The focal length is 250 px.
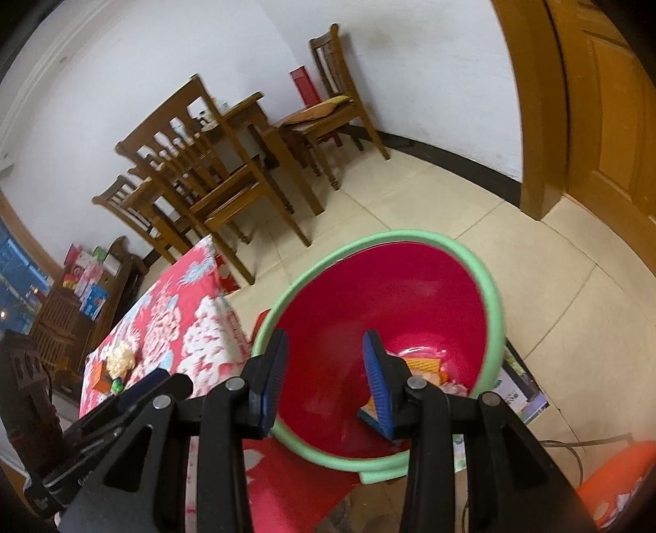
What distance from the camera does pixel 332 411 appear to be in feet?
1.04

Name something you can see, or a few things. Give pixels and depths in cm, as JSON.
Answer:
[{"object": "crumpled cream paper ball", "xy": [121, 359], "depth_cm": 28.9}, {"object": "bin", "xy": [410, 237], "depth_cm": 25.4}]

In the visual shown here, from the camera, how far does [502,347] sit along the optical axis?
14.2 cm

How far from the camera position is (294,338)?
304 mm

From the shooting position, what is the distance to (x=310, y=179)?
1.75 meters

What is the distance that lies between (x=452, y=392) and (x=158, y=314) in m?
0.50

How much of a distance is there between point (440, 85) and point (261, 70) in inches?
70.50

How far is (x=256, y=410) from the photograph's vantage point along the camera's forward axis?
7.0cm

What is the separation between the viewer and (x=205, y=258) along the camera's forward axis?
419 millimetres

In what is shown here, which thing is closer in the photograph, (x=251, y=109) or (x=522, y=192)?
(x=522, y=192)

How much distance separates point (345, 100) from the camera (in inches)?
49.10

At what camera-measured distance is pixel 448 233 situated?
0.91 metres

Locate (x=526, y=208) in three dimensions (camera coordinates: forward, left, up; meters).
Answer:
(0.735, -0.788, 0.248)

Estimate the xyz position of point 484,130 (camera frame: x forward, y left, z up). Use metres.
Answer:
(0.731, -0.625, 0.556)

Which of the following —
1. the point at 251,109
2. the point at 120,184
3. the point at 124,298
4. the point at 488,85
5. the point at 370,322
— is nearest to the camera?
the point at 370,322

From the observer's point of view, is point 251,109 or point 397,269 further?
point 251,109

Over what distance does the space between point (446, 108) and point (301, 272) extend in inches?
39.73

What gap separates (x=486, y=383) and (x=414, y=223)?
3.209ft
